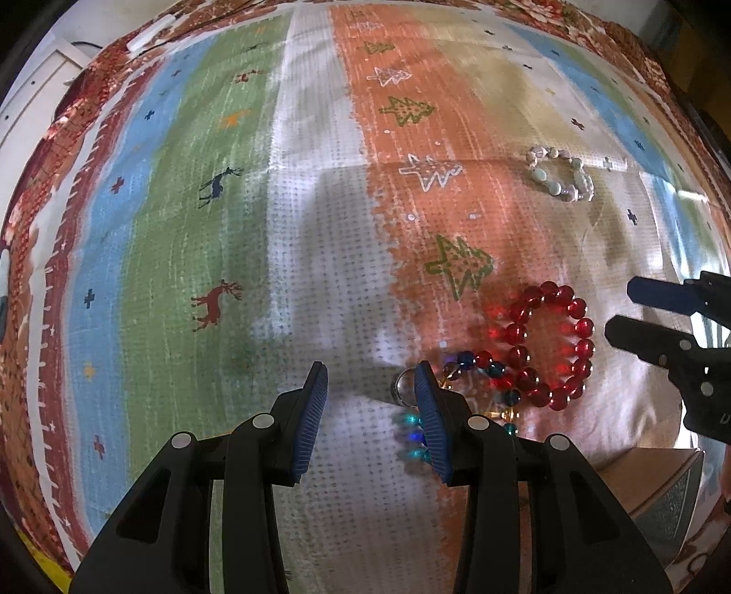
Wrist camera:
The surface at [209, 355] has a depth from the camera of 131 mm.
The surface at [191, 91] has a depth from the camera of 199 mm.
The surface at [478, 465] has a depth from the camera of 62 mm.
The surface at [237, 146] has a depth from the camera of 169 mm.
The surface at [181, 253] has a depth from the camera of 147 mm.
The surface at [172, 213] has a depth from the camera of 155 mm.
